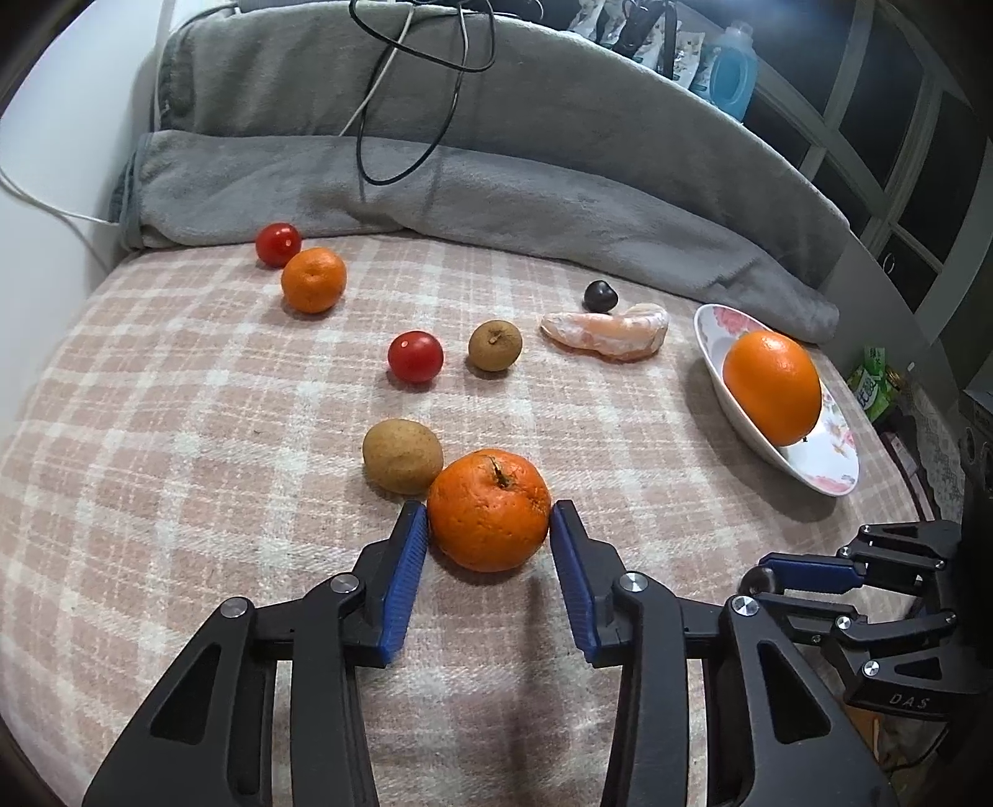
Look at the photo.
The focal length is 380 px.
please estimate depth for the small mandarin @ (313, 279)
about 17.4cm
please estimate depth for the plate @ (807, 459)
about 20.5cm
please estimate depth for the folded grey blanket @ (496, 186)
about 24.8cm
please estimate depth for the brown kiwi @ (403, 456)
about 12.5cm
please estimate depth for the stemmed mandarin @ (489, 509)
about 10.6cm
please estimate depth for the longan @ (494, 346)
about 17.8cm
